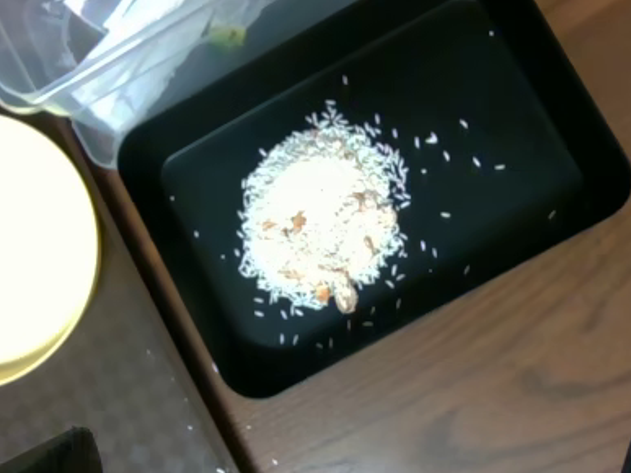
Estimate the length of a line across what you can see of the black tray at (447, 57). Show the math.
Real size ≈ 27.8 cm
Edge pixels: (172, 275), (568, 64)
Size in pixels = √((568 − 172)² + (275 − 64)²) = 449 px
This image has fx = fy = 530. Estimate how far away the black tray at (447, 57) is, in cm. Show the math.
Distance = focal length × real size ÷ size in pixels = 530 × 27.8 ÷ 449 = 32.8 cm
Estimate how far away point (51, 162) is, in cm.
35.3
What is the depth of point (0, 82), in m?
0.263
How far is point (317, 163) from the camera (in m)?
0.353
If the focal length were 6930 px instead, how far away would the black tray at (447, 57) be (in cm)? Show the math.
Distance = focal length × real size ÷ size in pixels = 6930 × 27.8 ÷ 449 = 429.1 cm
